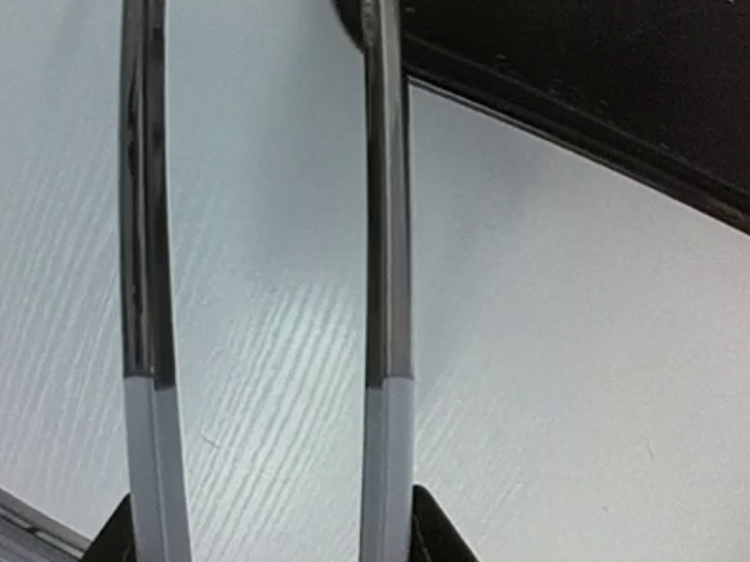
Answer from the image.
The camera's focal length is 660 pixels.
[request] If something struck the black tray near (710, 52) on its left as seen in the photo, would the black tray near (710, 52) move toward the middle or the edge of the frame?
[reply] the edge
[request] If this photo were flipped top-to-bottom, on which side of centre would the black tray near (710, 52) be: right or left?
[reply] right
